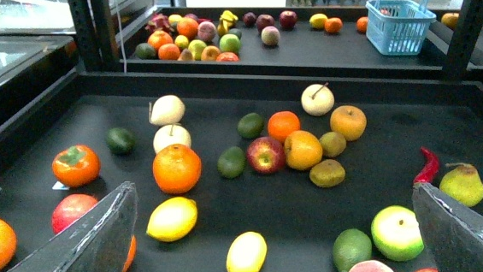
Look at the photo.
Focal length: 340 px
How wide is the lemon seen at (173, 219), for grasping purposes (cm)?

8 centimetres

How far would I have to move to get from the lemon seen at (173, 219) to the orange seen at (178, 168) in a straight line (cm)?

11 centimetres

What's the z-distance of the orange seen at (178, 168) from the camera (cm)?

66 centimetres

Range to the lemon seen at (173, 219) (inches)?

23 inches

